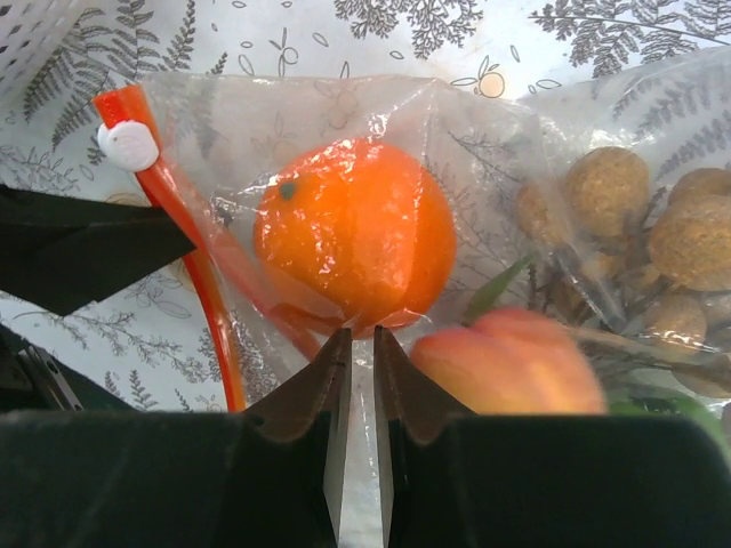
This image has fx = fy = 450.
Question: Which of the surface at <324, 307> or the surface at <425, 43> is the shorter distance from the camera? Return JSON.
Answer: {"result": "surface at <324, 307>"}

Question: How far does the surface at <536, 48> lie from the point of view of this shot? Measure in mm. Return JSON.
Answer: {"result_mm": 174}

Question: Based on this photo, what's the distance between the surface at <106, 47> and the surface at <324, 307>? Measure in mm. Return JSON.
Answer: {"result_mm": 169}

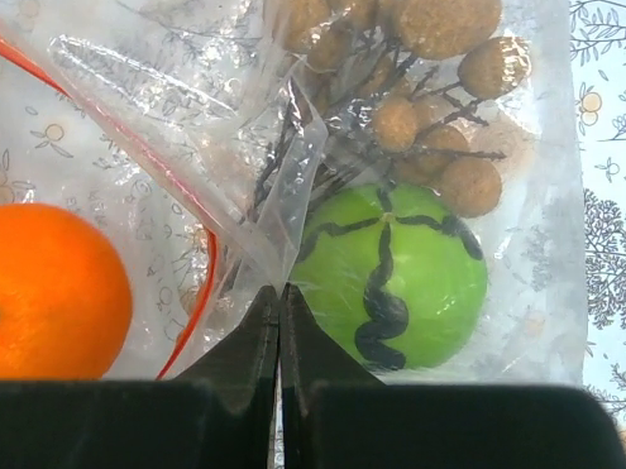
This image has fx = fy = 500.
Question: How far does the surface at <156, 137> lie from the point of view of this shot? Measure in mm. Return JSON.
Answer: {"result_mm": 237}

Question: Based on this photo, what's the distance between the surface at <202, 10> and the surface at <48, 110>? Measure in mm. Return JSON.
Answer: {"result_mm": 88}

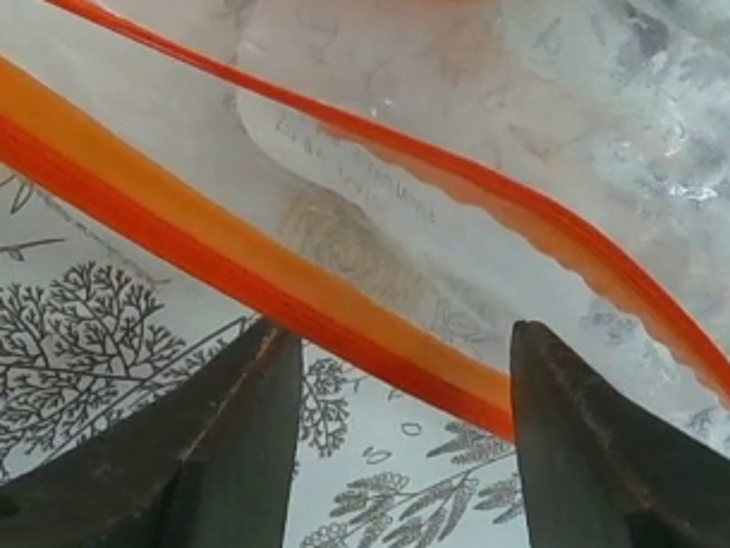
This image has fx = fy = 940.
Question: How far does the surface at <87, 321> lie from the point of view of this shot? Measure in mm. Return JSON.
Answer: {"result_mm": 185}

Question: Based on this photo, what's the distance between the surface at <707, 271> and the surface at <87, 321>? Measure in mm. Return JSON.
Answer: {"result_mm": 168}

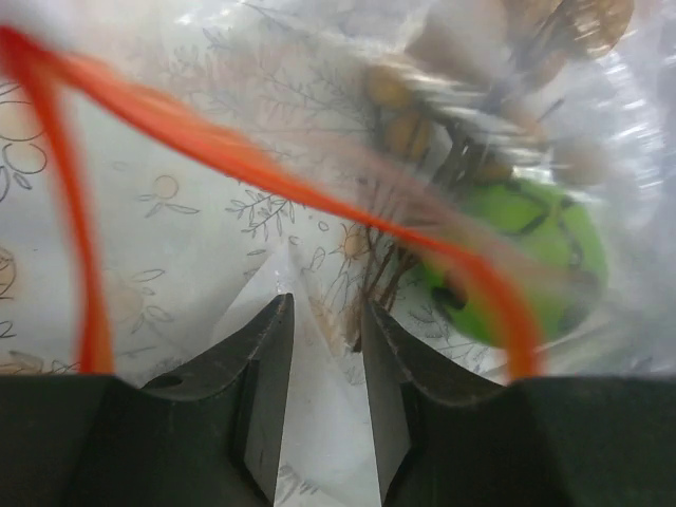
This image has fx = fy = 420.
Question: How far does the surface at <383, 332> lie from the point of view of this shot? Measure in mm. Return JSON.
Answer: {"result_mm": 107}

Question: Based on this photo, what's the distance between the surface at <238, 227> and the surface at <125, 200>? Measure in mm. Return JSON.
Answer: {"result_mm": 41}

